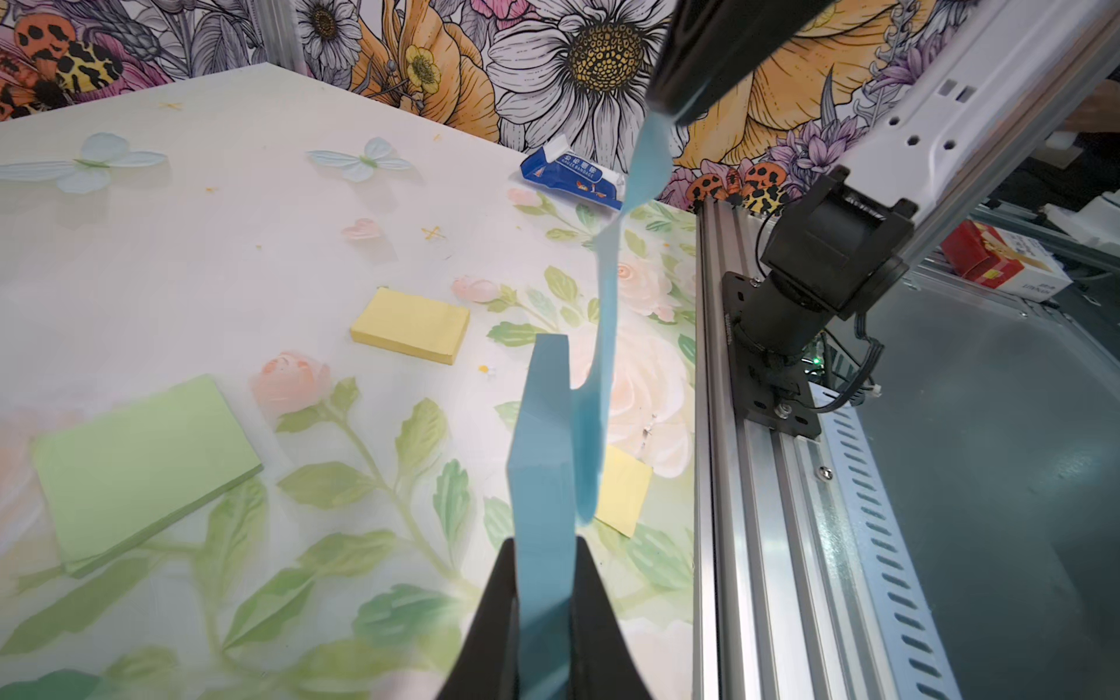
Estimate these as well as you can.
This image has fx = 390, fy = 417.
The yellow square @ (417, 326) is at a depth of 30.8 centimeters.
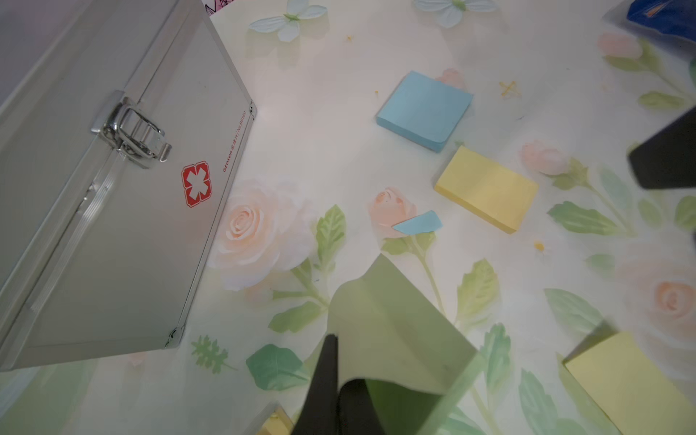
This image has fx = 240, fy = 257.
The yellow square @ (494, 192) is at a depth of 23.1 centimeters.
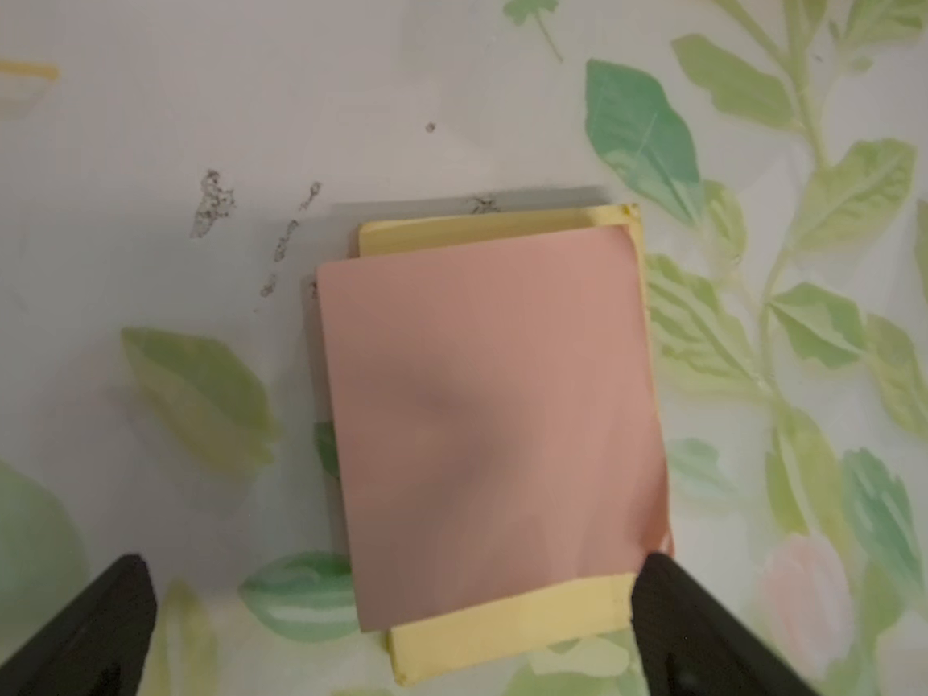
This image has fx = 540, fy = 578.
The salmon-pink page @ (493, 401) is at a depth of 12.3 centimeters.
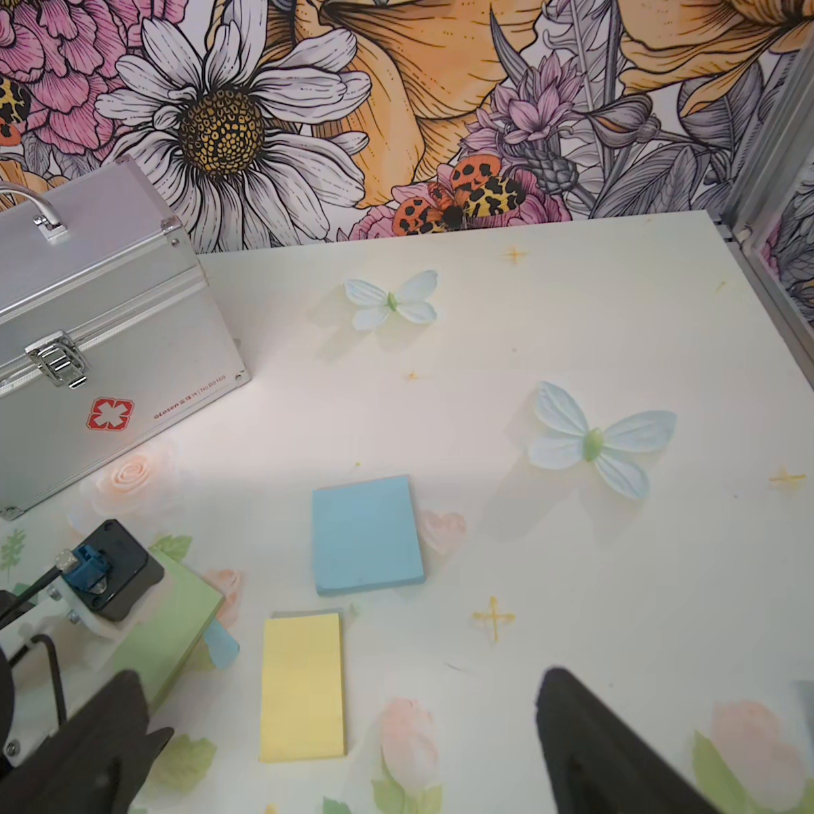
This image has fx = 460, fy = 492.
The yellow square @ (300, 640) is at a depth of 31.2 centimeters.
